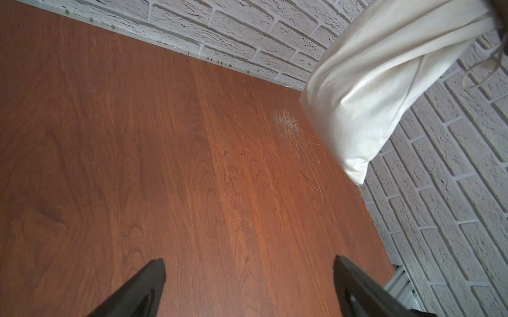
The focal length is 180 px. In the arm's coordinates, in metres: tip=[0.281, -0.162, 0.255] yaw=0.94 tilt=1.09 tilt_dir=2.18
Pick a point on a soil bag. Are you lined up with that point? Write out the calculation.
Soil bag: pixel (371, 96)
Where the gripper would land if it went straight down: (168, 271)
Error right in the image ≈ 0.122 m
Error up in the image ≈ 0.148 m
Image right, in the arm's axes = (cos(yaw), sin(yaw)) = (cos(0.94), sin(0.94)) = (0.590, 0.808)
Image up, in the arm's axes = (-sin(yaw), cos(yaw)) = (-0.808, 0.590)
Move = error right × image right + error up × image up = 0.122 × (0.590, 0.808) + 0.148 × (-0.808, 0.590) = (-0.048, 0.186) m
Goal = tip + move = (0.281, -0.162) + (-0.048, 0.186) = (0.233, 0.024) m
Length of the move = √((-0.048)² + 0.186²) = 0.192 m
Lined up (within 0.02 m)? 0.192 ≥ 0.02, so no
